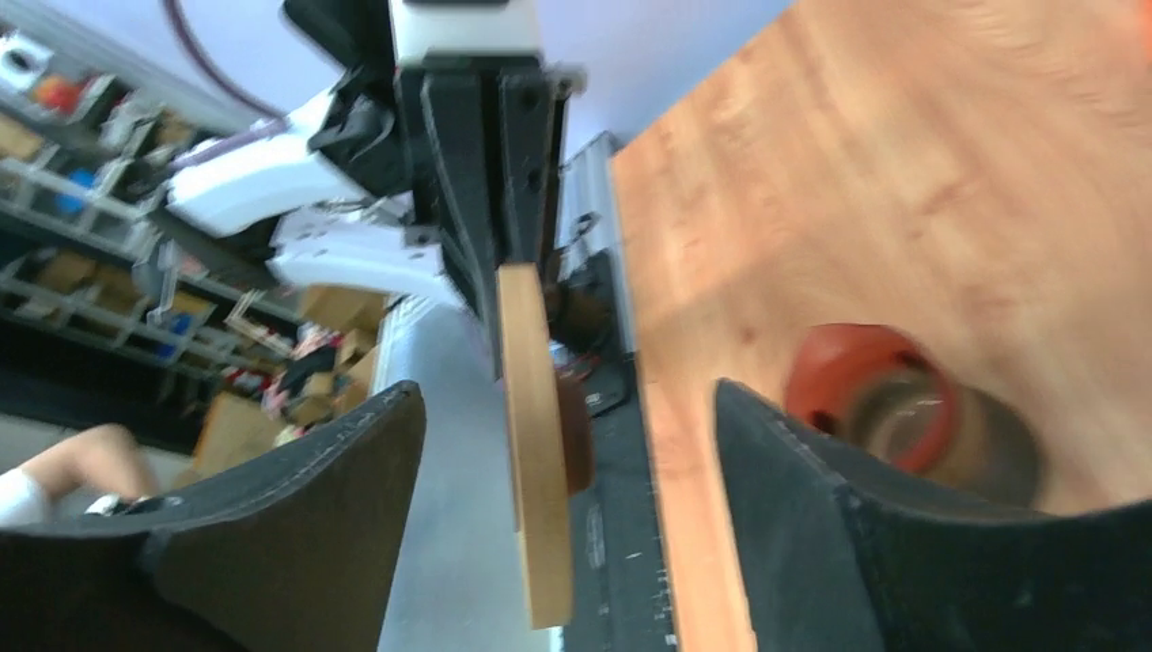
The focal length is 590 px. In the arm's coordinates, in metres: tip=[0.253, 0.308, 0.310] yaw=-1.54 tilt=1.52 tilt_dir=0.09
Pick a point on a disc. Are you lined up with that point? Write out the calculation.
Disc: pixel (530, 370)
Going straight down, the gripper lands at: (546, 393)
Error right in the image: about -0.002 m
Error up in the image: about 0.006 m
Image right, in the arm's axes = (cos(yaw), sin(yaw)) = (cos(-1.54), sin(-1.54)) = (0.031, -1.000)
Image up, in the arm's axes = (-sin(yaw), cos(yaw)) = (1.000, 0.031)
Move = error right * image right + error up * image up = -0.002 * (0.031, -1.000) + 0.006 * (1.000, 0.031) = (0.006, 0.002) m
New position = tip + move = (0.253, 0.308) + (0.006, 0.002) = (0.259, 0.310) m
Distance to move = sqrt(0.006^2 + 0.002^2) = 0.006 m
Lined up (within 0.02 m)? 0.006 < 0.02, so yes
